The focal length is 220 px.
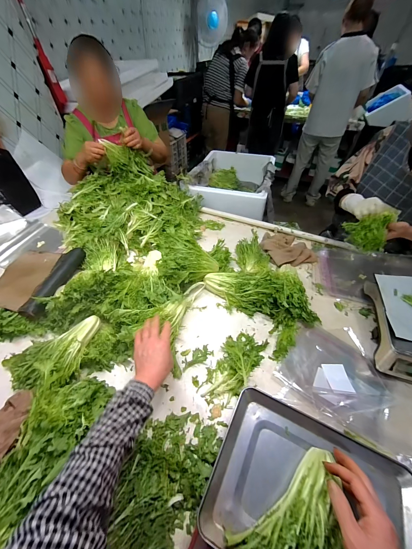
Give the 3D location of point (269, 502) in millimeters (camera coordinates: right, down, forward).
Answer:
(107, 388, 371)

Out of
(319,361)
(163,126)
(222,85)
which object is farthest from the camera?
(222,85)

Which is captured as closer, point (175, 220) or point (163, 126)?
point (175, 220)

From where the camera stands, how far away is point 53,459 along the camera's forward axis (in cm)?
39.6

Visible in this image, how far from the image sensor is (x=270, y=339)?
2.158 ft

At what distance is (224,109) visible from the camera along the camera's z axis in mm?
2226

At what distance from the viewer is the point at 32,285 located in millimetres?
774

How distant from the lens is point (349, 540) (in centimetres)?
27.8

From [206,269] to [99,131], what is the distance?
925 millimetres

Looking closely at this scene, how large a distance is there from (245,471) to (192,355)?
28.4 centimetres

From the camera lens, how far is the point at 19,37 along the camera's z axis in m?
0.973

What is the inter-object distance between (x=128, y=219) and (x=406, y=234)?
99.5 cm

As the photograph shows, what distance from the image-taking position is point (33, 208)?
1.073m

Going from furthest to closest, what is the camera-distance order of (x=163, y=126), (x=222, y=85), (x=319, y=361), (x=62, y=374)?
1. (x=222, y=85)
2. (x=163, y=126)
3. (x=319, y=361)
4. (x=62, y=374)

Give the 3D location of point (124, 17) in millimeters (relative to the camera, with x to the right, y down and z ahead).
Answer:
(-640, -2014, 1704)

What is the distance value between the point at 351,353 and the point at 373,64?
7.553 feet

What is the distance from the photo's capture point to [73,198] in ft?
3.135

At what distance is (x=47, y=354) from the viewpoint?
57.8 centimetres

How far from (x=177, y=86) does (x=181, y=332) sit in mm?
2536

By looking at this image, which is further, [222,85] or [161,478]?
[222,85]

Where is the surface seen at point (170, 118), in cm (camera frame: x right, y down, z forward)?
(-31.2, -136.5, 190.6)

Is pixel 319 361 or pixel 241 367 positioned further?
pixel 319 361

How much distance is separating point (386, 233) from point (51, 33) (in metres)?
2.077
